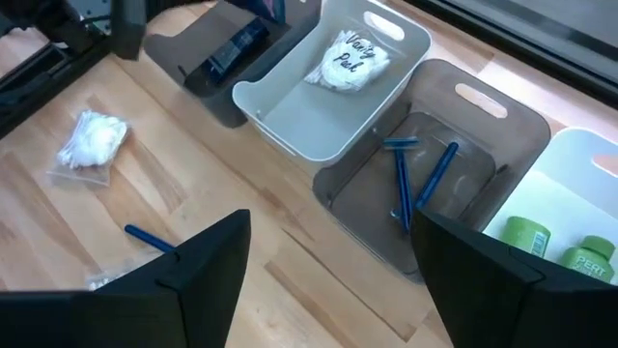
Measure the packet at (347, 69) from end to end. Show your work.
Real size ≈ 7.3 cm
Opposite edges: (332, 89), (370, 40)
Size in pixels = √((370 - 332)² + (89 - 40)²) = 62 px
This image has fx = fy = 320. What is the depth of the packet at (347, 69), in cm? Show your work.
Distance from the camera = focal length · real size / size in pixels = 320 · 7.3 / 62 = 37.7 cm
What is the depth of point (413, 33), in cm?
34.5
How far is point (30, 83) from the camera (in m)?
0.451
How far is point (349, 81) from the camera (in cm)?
37.7
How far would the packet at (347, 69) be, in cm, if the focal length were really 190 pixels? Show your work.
Distance from the camera = focal length · real size / size in pixels = 190 · 7.3 / 62 = 22.4 cm
